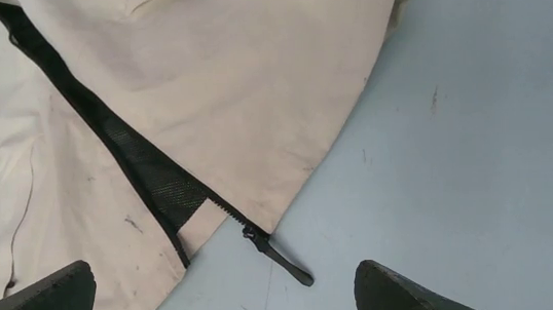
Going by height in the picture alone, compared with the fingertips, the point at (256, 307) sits lower.
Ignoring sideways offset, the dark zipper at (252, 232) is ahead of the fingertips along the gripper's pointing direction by 12.5 cm.
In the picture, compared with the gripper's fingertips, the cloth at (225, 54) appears higher.
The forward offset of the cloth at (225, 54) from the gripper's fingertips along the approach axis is 25.2 cm.
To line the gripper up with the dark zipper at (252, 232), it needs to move 2.2 cm right.
